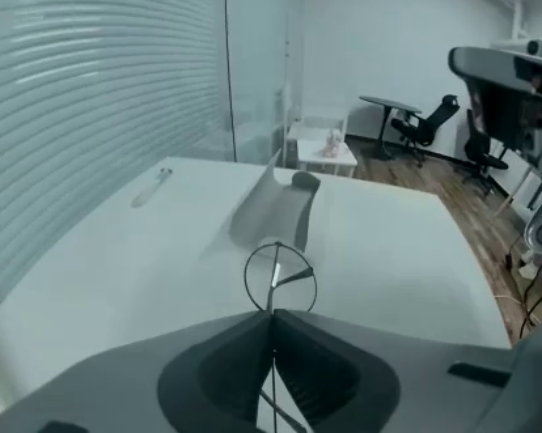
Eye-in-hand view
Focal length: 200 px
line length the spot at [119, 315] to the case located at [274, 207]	22.4 cm
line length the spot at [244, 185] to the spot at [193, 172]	11.5 cm
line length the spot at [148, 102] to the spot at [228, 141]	43.0 cm
